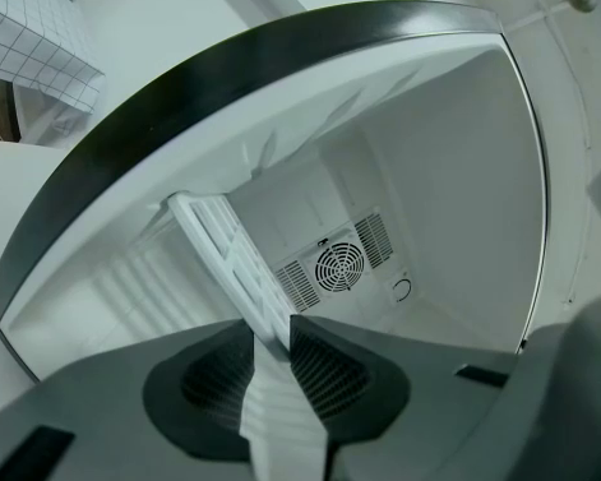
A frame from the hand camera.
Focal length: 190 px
viewer distance to the fan grille seen at (341, 266): 311 millimeters
pixel (138, 337) range from camera: 166 millimeters
pixel (318, 272) depth estimate: 305 millimeters
